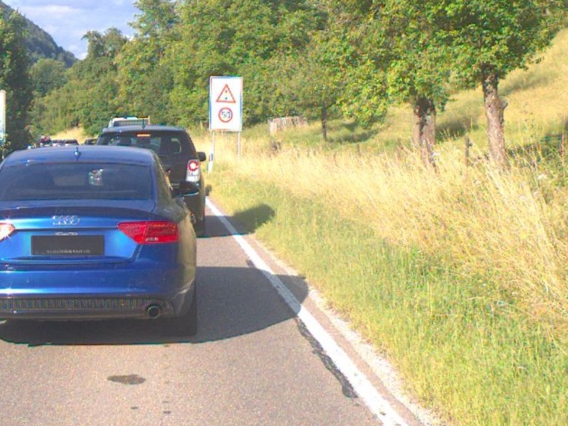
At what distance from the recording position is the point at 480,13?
2173 centimetres

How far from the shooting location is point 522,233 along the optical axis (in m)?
11.1

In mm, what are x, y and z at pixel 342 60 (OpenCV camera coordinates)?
(1251, -3115, 26826)

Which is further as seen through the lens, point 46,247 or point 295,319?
point 295,319

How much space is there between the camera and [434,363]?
8.02 meters

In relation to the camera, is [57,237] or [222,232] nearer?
[57,237]

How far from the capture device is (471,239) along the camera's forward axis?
39.5 feet

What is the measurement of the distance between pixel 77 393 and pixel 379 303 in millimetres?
3343

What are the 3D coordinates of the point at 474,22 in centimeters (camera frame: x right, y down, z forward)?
(331, -316, 2192)

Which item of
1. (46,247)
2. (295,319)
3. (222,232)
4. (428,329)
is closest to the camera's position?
(46,247)

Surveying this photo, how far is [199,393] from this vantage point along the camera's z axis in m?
7.53

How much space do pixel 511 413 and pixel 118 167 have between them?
332 cm

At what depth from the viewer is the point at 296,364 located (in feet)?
27.8

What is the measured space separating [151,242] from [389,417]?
8.30 feet

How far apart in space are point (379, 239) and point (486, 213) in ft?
4.59

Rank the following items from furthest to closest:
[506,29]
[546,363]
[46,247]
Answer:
[506,29], [46,247], [546,363]

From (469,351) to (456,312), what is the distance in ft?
4.55

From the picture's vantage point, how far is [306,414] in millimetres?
6958

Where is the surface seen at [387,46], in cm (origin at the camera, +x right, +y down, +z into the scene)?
(220, -336, 2671)

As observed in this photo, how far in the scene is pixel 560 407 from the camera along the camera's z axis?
657 centimetres

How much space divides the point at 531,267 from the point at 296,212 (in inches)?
425

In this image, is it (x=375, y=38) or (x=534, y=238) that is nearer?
(x=534, y=238)

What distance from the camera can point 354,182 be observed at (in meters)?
19.9
